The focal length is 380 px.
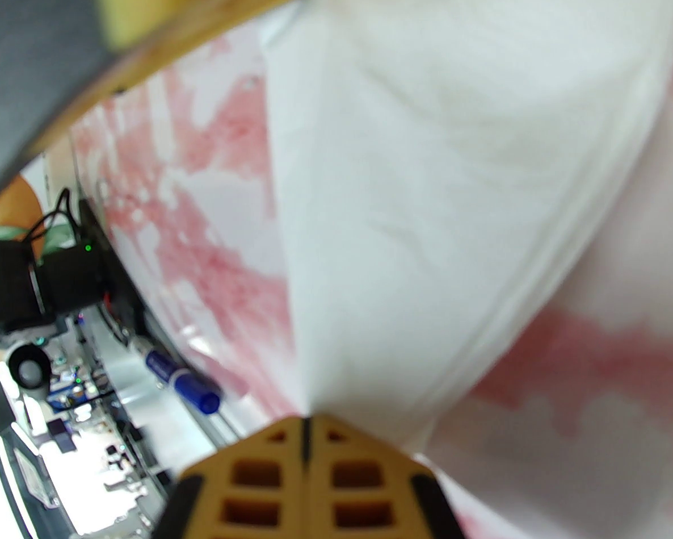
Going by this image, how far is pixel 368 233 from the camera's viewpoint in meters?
0.08

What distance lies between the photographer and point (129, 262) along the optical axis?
0.804ft

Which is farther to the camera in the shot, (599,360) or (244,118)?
(244,118)

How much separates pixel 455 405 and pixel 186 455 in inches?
13.66

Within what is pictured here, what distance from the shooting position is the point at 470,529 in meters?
0.04

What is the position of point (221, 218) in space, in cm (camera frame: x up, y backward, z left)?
(1.8, -12.8, 4.0)

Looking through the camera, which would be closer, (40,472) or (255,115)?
(255,115)

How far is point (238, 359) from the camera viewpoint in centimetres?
15.5

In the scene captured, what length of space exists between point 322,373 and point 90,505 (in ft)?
13.35

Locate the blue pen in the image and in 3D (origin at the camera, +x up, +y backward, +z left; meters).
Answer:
(179, 381), at (-0.064, -0.194, 0.088)

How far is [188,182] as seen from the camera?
0.458 feet

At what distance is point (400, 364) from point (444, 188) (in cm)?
3.9

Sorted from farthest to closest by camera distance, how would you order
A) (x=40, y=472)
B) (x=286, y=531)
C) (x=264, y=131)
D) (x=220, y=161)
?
(x=40, y=472) > (x=220, y=161) > (x=264, y=131) > (x=286, y=531)

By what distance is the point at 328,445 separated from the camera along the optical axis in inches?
2.95

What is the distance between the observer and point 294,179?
0.297ft

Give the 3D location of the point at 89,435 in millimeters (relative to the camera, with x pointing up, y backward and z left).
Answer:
(-1726, -2870, 2428)

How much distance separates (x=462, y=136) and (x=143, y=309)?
10.11 inches

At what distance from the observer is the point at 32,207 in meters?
0.47
